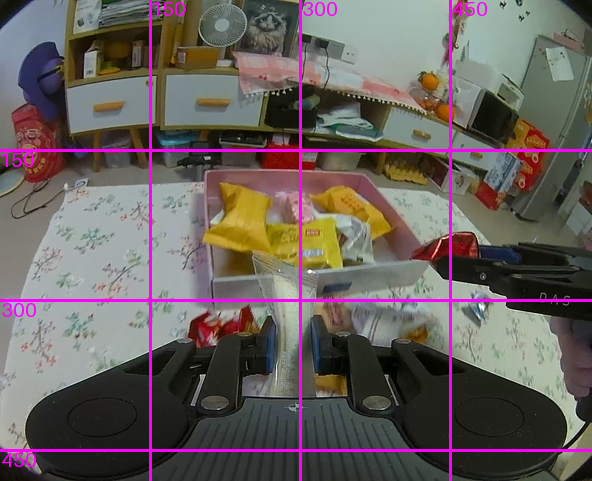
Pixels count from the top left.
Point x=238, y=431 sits 4.8 centimeters from the camera.
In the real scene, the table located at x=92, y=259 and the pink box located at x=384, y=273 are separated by 34.0 centimeters, point to point.
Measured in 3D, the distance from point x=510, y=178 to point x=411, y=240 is 167.3 centimeters.
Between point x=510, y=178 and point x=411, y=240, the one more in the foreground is point x=411, y=240.
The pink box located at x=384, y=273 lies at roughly 29.6 centimeters from the camera.
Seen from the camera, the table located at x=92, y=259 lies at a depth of 26.1 centimeters.
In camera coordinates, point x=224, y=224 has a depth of 26.5 centimeters.
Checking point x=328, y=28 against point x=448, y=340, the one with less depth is point x=448, y=340.
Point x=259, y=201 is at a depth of 31.4 centimeters.
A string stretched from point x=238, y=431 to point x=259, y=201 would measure 28.6 centimeters.
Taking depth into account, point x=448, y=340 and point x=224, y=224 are 28.6 centimeters apart.
